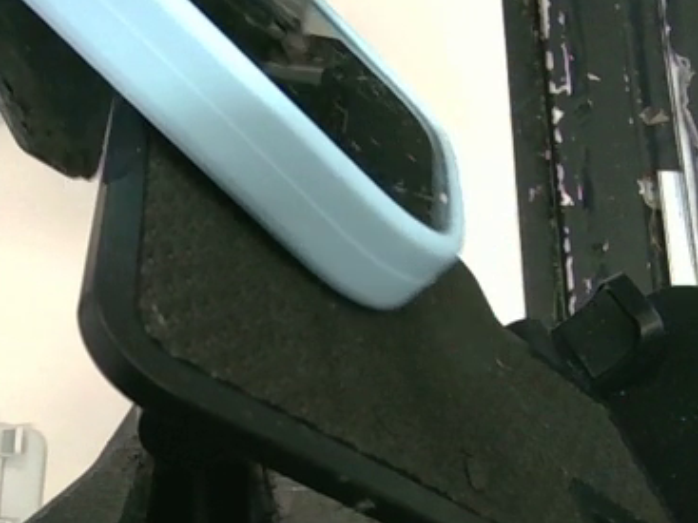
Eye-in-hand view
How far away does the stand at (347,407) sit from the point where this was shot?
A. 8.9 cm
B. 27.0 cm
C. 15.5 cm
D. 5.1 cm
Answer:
A
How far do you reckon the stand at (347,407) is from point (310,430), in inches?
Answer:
0.3 in.
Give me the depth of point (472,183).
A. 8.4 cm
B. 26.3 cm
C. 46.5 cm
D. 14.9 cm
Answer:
C
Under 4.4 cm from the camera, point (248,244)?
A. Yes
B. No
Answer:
B
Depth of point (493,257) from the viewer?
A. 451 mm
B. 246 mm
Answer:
A
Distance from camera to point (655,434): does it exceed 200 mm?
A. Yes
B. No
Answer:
B
